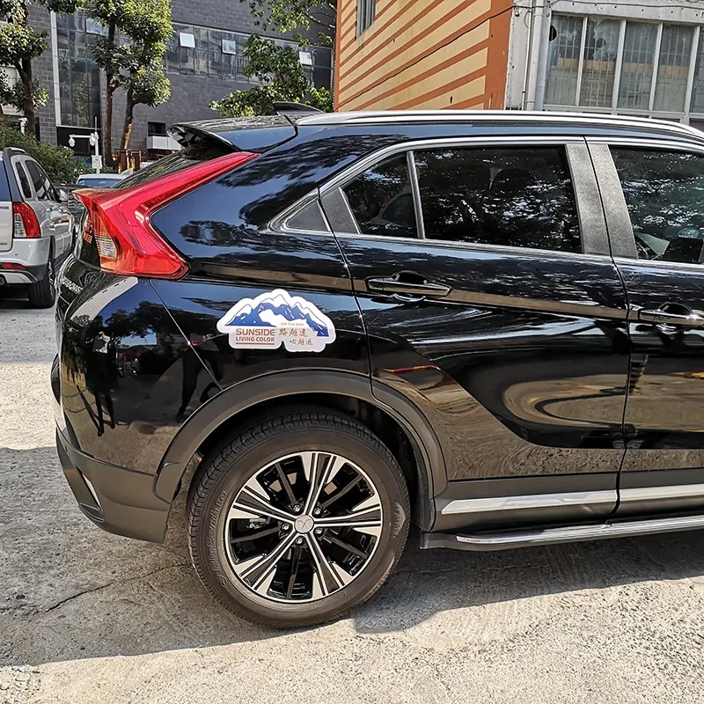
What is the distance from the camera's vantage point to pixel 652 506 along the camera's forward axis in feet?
9.41

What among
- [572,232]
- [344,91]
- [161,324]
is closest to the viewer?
[161,324]

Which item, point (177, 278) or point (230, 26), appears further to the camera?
point (230, 26)

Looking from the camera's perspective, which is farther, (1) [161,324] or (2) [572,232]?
(2) [572,232]

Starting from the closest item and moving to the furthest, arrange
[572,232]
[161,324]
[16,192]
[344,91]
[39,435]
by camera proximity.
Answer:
1. [161,324]
2. [572,232]
3. [39,435]
4. [16,192]
5. [344,91]

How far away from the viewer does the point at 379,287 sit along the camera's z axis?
8.00 ft

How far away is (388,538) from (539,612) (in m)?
0.71

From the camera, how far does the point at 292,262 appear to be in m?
2.40

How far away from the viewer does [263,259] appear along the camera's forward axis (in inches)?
94.0

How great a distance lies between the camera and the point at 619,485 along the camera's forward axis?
9.20 ft

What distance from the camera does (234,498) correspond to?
2438 mm

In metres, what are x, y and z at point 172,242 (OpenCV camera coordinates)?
(-0.60, -0.36, 2.35)

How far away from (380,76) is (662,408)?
10823 mm

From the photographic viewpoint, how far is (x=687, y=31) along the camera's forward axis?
7.48 meters

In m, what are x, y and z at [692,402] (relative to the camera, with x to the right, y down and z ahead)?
(1.34, 0.20, 2.79)

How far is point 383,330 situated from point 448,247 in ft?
1.35

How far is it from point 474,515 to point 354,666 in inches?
27.2

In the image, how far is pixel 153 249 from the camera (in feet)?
7.68

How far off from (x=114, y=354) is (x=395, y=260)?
0.99 meters

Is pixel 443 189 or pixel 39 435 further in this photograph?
pixel 39 435

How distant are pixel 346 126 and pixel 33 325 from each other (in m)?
6.03

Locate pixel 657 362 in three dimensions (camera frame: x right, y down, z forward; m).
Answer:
(1.16, 0.04, 2.69)

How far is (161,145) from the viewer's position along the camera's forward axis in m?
41.4
